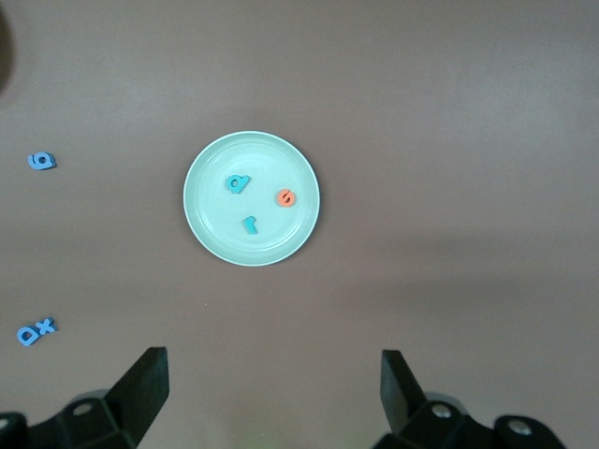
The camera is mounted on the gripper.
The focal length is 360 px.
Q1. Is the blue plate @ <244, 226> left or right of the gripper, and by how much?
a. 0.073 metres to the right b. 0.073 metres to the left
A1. b.

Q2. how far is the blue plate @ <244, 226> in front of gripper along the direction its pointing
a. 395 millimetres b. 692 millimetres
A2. a.

